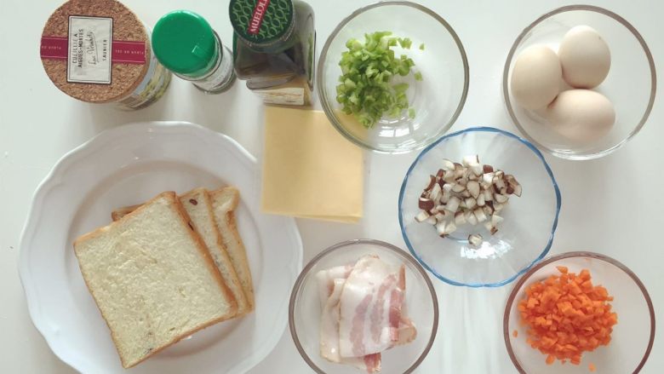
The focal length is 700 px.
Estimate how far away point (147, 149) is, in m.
0.59
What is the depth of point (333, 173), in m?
0.58
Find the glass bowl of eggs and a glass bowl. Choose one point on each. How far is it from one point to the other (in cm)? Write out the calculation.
Glass bowl of eggs: at (579, 82), depth ≈ 55.9 cm
Glass bowl: at (518, 214), depth ≈ 58.3 cm
Gap in the image plane ≈ 11.5 cm
Depth gap = 58.3 - 55.9 = 2.4 cm
Total distance = sqrt(gap in the image plane^2 + depth gap^2) = sqrt(11.5^2 + 2.4^2) = 11.7 cm
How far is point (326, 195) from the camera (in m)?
0.58
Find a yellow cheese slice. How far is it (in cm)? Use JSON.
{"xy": [310, 168], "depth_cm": 57.7}
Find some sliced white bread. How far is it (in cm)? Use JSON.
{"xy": [152, 279], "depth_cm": 58.2}
